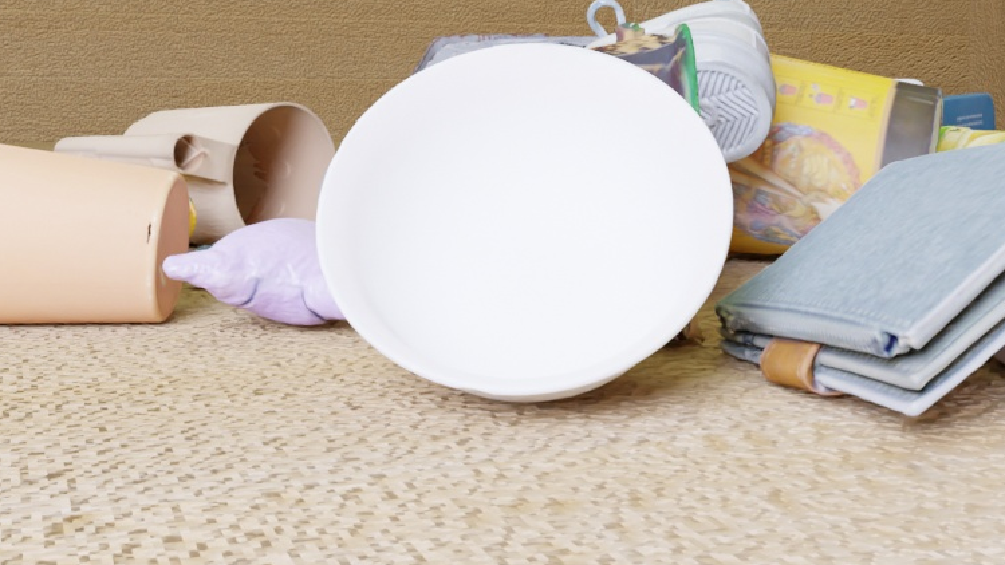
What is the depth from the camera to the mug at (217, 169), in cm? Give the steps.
Opposite edges: (53, 148), (327, 130)
True span parallel to the image plane ≈ 15.4 cm
Span in pixels = √((327 - 53)² + (148 - 130)²) = 275 px
Focal length ≈ 1230 px
Distance = focal length · true span / span in pixels = 1230 · 15.4 / 275 = 68.9 cm
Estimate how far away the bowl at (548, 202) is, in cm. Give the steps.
Opposite edges: (314, 223), (732, 223)
True span parallel to the image plane ≈ 12.7 cm
Span in pixels = 732 - 314 = 418 px
Distance = focal length · true span / span in pixels = 1230 · 12.7 / 418 = 37.4 cm
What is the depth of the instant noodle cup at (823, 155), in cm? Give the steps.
Opposite edges: (732, 250), (941, 93)
True span parallel to the image plane ≈ 13.6 cm
Span in pixels = √((941 - 732)² + (250 - 93)²) = 261 px
Distance = focal length · true span / span in pixels = 1230 · 13.6 / 261 = 64.1 cm
